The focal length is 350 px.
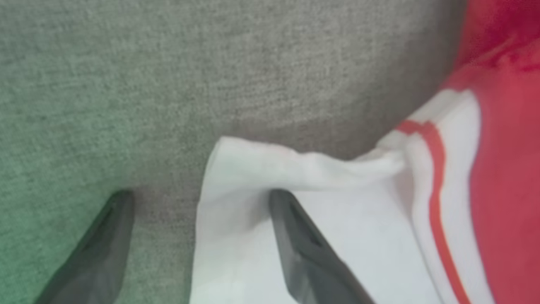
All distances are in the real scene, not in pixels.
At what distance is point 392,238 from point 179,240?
0.07m

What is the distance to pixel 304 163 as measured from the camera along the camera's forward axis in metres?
0.09

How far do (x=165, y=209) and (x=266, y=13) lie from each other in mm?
53

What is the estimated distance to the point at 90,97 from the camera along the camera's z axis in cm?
7.2

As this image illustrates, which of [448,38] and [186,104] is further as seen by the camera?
[448,38]

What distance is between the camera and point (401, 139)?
0.337 ft

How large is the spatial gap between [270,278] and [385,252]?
3.8cm

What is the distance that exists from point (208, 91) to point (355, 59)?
39 millimetres

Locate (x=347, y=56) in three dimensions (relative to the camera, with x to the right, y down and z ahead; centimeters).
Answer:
(1.9, -2.4, 9.3)

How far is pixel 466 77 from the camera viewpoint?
0.342 feet

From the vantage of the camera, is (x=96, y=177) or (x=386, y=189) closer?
(x=96, y=177)

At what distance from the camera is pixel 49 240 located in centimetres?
7.7

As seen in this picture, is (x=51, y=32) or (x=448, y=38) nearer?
(x=51, y=32)

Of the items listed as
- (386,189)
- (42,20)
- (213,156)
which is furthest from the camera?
(386,189)

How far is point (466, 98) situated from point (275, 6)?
58 millimetres

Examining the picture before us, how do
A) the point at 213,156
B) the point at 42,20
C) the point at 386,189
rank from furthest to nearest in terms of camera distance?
1. the point at 386,189
2. the point at 213,156
3. the point at 42,20

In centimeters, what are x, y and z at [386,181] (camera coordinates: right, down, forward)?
(3.3, 0.9, 10.6)

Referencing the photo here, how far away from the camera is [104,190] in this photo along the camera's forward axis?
7.9 centimetres

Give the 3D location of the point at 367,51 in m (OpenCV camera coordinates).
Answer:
(0.024, -0.026, 0.095)

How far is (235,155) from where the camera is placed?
85 millimetres

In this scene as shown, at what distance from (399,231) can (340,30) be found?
0.06 m

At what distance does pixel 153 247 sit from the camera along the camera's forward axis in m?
0.09

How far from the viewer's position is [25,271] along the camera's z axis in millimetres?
77
